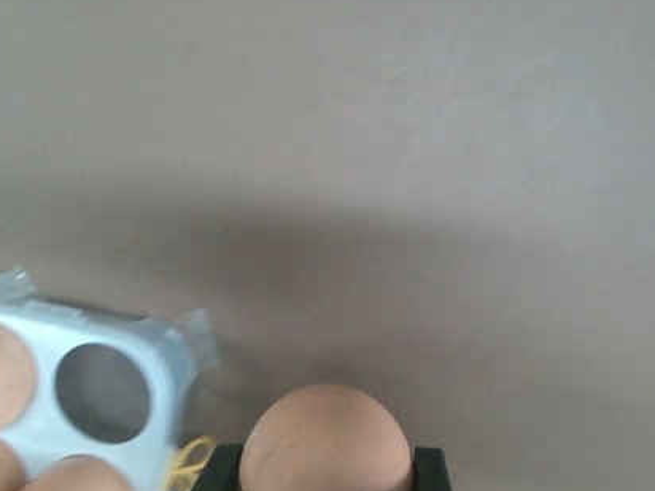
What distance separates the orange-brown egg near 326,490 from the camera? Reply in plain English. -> It's roughly 13.3 centimeters from the lens.
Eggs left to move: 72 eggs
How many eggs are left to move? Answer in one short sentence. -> There are 72 eggs left to move.
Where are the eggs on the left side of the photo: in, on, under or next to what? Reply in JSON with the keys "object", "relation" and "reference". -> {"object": "eggs", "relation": "in", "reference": "light blue holder"}
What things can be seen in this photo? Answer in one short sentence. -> There are brown eggs, a light blue holder with round holes, clear tape, a yellow object with loops, and black gripper fingers on a plain greyish surface.
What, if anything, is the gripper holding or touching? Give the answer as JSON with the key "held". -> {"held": "brown egg"}
